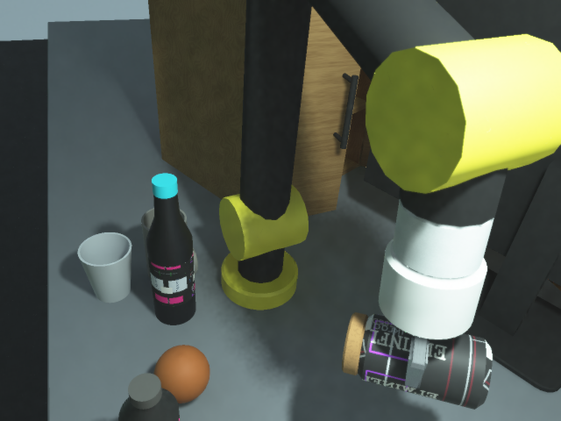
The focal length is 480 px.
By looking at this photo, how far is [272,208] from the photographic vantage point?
2.107 feet

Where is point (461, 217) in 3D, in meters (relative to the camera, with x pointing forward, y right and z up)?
(0.328, 0.124, -0.005)

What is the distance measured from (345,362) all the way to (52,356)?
0.42 m

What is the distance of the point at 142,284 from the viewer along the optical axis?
0.75 meters

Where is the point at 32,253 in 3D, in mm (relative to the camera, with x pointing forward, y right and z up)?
(2127, -1098, -188)

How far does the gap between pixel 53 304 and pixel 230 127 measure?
15.64 inches

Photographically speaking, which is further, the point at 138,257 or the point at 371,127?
the point at 138,257

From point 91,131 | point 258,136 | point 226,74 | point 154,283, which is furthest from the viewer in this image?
point 91,131

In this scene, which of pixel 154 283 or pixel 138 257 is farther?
pixel 138 257

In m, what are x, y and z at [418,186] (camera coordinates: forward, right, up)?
(0.312, 0.090, 0.016)

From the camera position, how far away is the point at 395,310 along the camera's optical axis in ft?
1.27

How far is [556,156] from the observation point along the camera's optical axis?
1.949 ft

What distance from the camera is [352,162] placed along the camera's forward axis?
1.08 meters

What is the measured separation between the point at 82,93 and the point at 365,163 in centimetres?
78.2

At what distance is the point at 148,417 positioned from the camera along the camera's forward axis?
0.45 m

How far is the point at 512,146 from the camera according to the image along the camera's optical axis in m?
0.29

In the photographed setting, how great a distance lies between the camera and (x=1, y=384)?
161.4 centimetres

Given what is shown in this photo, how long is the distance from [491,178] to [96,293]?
586 mm

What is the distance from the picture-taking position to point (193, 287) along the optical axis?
67.9 centimetres

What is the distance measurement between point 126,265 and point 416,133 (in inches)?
20.08

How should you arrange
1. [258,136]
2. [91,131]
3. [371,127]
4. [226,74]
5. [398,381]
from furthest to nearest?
[91,131] > [226,74] > [258,136] > [398,381] > [371,127]

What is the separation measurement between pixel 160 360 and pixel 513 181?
0.51 metres
